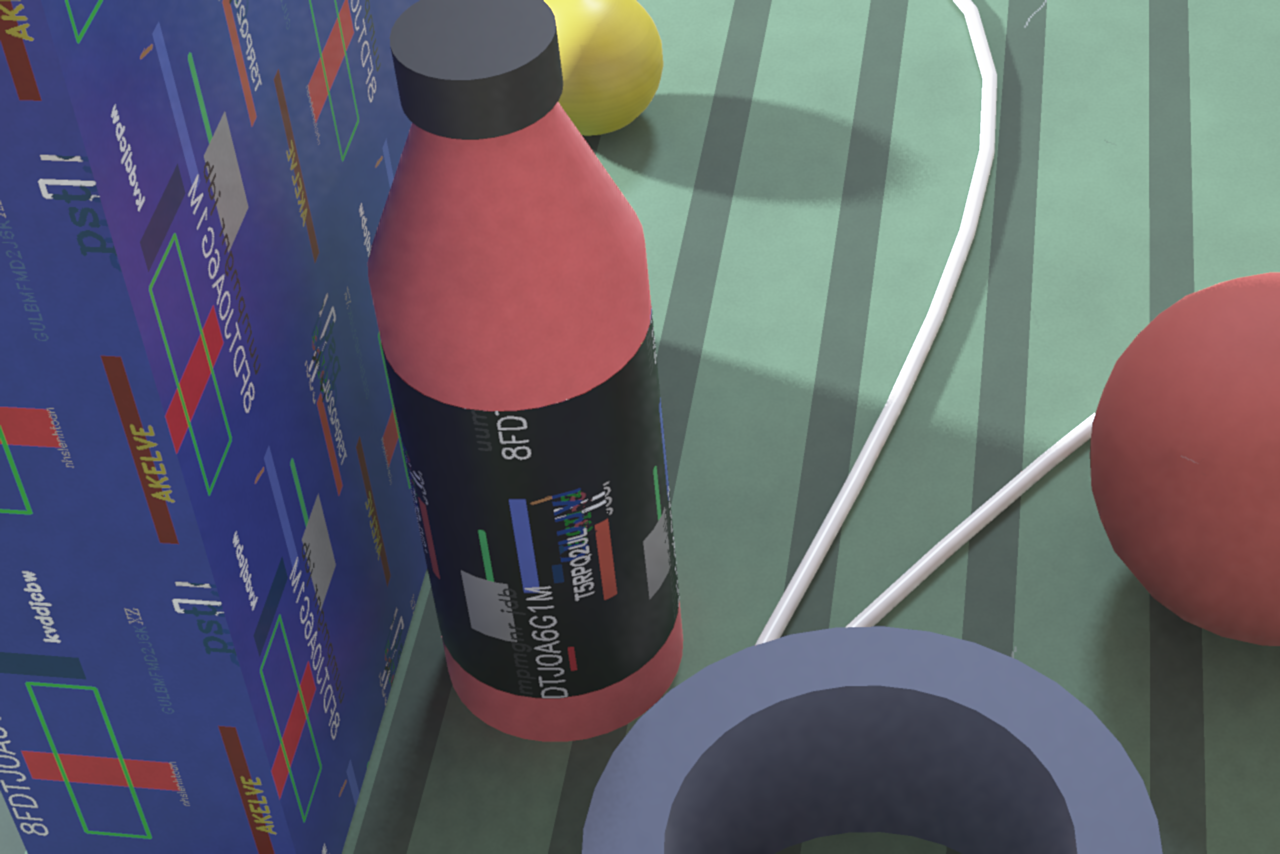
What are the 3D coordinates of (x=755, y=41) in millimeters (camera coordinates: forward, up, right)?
(703, 116, 35)

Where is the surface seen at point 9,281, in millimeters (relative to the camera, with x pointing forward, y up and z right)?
(366, 23, -99)

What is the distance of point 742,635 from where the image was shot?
53.4 cm

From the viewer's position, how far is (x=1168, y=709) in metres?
0.510

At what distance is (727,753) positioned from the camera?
0.458 meters

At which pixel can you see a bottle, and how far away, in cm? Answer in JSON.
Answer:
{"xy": [524, 382], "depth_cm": 44.2}

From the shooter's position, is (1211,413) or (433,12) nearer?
(433,12)

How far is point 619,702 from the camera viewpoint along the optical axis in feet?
1.681

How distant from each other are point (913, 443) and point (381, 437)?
139mm

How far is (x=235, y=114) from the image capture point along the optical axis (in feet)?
1.338

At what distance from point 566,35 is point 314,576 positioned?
22.9 centimetres

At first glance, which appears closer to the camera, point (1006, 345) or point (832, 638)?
point (832, 638)

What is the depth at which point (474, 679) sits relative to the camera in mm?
512

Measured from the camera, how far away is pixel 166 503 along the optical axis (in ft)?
1.305

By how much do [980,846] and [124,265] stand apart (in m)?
0.221

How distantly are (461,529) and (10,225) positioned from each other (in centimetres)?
14.1

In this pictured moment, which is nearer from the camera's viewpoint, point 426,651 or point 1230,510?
point 1230,510

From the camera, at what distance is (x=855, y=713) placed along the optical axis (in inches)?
18.32
